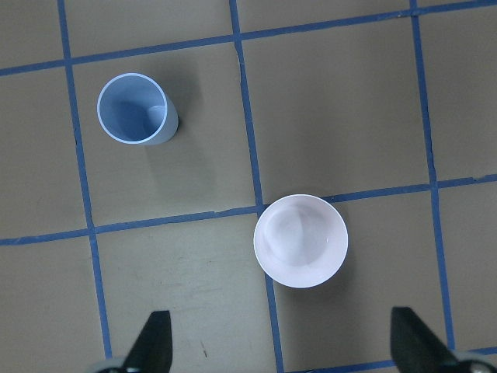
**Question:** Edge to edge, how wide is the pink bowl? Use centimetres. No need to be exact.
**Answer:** 12

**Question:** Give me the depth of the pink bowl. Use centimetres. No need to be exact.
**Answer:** 50

